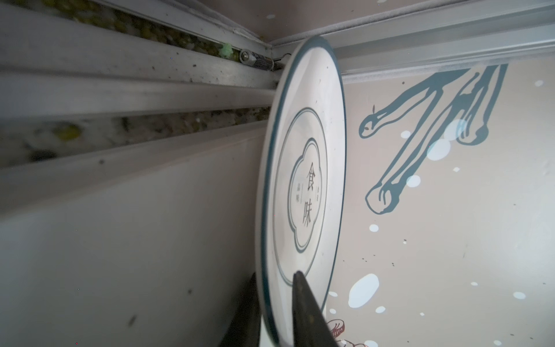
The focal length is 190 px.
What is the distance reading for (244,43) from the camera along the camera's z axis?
153 millimetres

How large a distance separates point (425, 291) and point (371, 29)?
0.270 metres

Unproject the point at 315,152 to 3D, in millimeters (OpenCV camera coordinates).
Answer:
(27, -10, 133)

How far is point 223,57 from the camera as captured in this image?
0.440 ft

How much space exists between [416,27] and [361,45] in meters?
0.038

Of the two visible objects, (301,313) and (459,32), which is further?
(459,32)

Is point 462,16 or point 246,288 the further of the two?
point 462,16

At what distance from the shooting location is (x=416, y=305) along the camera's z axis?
0.240 metres

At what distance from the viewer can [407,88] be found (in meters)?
0.181

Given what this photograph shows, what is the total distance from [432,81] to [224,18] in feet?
0.590

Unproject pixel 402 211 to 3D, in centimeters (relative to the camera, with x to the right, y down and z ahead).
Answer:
(13.9, 4.4, 21.5)

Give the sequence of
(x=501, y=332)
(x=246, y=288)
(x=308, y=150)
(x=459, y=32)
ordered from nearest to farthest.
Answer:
(x=246, y=288) < (x=308, y=150) < (x=459, y=32) < (x=501, y=332)

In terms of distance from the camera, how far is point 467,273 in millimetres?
206

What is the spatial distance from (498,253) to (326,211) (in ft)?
0.593

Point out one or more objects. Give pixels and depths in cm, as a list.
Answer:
- battery (258, 60): 16.1 cm

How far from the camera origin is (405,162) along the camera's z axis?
200 millimetres

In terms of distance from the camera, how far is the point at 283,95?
0.229ft

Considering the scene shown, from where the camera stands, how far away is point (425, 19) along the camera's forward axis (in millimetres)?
141
